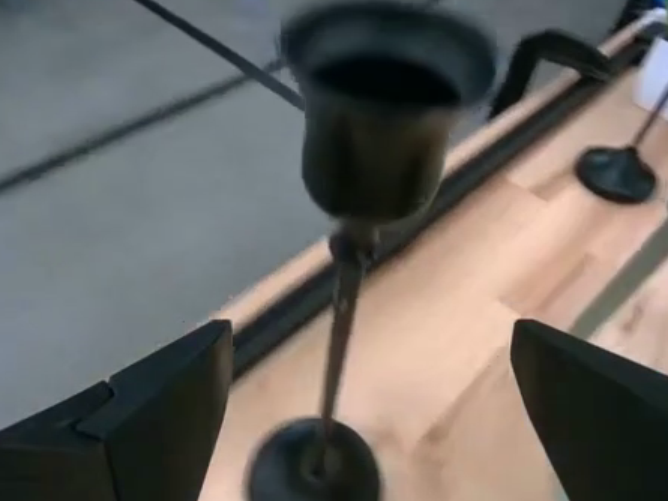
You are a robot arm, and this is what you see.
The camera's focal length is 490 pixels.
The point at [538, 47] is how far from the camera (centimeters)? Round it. The camera is 53 cm from the point at [538, 47].
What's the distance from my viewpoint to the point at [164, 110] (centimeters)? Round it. Estimated at 197 cm.
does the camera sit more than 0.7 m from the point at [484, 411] no
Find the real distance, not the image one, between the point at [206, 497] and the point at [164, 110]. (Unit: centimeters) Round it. Estimated: 196 cm.
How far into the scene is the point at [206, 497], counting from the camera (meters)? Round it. Depth: 0.24 m.
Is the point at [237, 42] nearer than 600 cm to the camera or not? yes
